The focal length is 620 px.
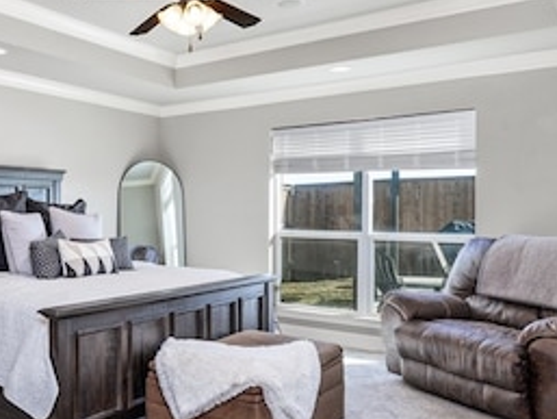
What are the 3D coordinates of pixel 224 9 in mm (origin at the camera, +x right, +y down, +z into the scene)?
(-300, -1031, 3229)

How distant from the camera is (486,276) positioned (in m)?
4.83

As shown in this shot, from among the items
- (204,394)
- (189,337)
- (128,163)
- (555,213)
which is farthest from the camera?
(128,163)

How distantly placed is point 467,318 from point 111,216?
319cm

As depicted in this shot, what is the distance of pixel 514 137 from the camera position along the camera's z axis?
202 inches

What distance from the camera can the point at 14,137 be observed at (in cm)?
486

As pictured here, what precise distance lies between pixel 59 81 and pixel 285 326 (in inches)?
121

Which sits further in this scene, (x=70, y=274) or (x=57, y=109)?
(x=57, y=109)

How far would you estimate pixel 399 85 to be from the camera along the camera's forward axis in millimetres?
5511

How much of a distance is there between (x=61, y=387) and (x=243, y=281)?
5.31 feet

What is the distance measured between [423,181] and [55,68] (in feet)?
10.4

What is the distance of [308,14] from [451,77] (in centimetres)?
132

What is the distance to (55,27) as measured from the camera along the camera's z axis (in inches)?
170

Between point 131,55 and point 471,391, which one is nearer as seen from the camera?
point 471,391

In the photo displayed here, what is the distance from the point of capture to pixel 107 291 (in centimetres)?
310

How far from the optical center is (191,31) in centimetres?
329

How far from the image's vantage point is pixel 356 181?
5.86 meters

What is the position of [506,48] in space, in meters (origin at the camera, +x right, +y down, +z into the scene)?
(1.51, -1.12, 4.87)

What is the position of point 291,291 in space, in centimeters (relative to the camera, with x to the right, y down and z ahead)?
(7, 79, 616)

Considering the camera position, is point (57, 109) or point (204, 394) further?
point (57, 109)

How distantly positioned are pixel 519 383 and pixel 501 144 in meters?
1.99

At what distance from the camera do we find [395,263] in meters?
5.73

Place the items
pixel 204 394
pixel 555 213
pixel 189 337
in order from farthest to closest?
pixel 555 213 > pixel 189 337 > pixel 204 394
